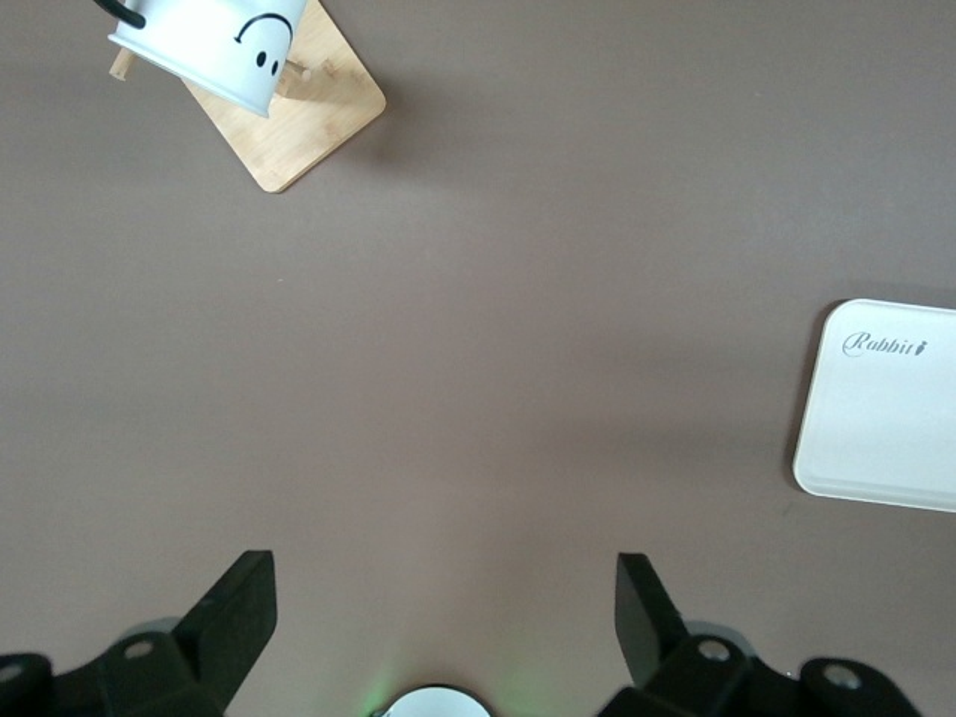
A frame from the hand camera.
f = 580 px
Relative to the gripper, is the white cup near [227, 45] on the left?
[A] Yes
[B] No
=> A
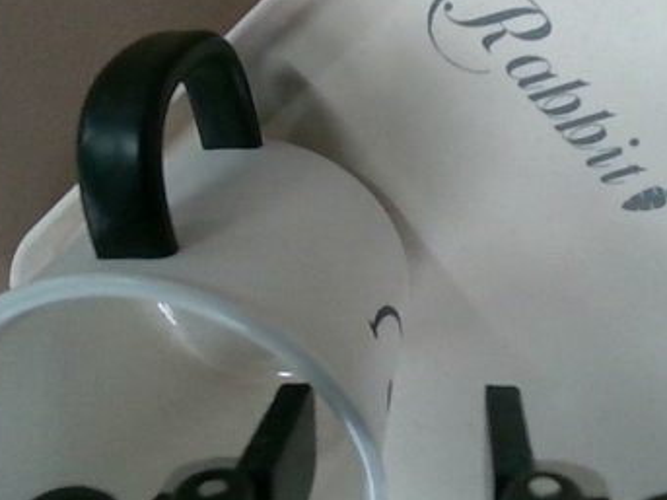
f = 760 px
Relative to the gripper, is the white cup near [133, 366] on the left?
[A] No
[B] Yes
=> B
